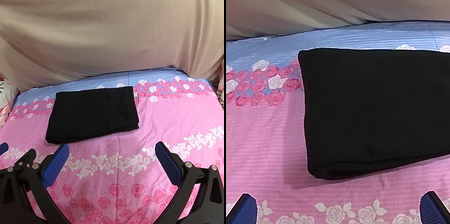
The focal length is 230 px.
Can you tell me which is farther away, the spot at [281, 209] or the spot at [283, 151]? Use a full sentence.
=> Measured from the camera, the farther of the spot at [281, 209] and the spot at [283, 151] is the spot at [283, 151].
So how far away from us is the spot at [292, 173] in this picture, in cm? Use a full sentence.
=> The z-distance from the camera to the spot at [292, 173] is 31.5 cm.
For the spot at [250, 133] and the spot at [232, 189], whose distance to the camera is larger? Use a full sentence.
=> Measured from the camera, the farther of the spot at [250, 133] and the spot at [232, 189] is the spot at [250, 133].
